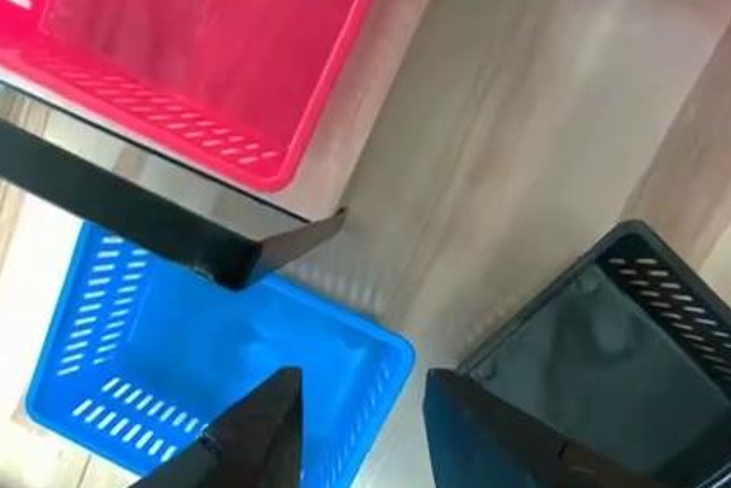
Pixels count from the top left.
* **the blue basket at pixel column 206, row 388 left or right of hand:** Left
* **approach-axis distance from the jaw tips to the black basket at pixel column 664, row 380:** 14 cm
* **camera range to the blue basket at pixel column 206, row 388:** 31 cm
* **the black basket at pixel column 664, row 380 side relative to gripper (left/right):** Right
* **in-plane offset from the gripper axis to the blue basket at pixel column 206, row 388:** Left 8 cm, down 10 cm
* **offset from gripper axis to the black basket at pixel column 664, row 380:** Right 16 cm, down 7 cm
